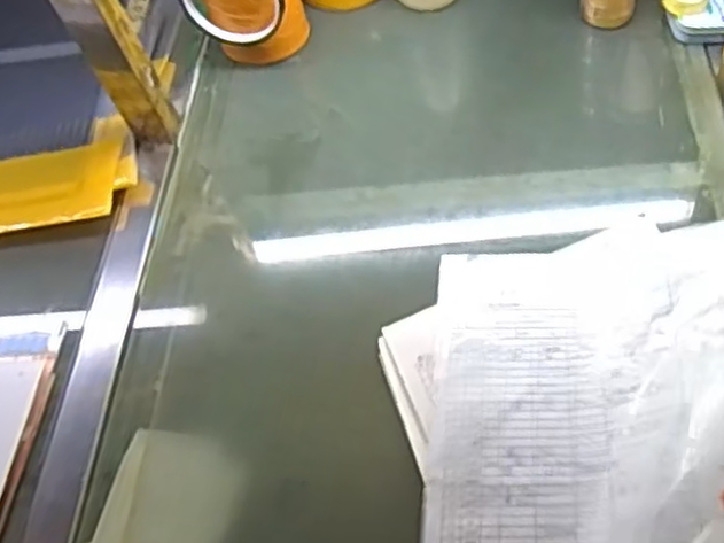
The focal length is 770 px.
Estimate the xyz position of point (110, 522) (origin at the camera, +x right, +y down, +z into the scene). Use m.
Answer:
(-0.144, 0.149, 0.526)

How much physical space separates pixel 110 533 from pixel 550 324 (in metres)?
0.299

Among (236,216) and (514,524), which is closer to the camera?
(514,524)

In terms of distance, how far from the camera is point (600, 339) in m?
0.502

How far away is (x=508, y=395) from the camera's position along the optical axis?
50.5cm

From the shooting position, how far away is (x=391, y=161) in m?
0.640

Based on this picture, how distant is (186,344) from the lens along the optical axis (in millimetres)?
582

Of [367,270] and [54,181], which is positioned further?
[54,181]

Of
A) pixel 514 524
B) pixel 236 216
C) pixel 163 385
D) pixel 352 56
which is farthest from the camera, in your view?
pixel 352 56

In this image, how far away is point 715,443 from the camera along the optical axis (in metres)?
0.414

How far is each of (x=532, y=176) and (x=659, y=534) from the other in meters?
0.300

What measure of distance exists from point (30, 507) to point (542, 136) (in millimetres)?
438

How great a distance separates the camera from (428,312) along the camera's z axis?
0.550 m

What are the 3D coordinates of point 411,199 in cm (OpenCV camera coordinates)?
(4.2, -5.8, 61.1)

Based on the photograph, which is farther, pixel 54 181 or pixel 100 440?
pixel 54 181

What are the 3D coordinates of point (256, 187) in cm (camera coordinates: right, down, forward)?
(-7.9, -6.9, 64.5)

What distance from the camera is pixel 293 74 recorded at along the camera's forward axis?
2.393 ft

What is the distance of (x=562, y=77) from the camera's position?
25.58 inches

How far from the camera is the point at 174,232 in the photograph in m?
0.643

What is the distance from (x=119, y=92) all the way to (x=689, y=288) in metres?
0.452

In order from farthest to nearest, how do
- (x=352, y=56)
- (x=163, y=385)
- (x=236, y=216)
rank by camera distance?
(x=352, y=56), (x=236, y=216), (x=163, y=385)

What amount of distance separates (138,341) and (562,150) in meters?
0.349

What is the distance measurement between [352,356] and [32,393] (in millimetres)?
207
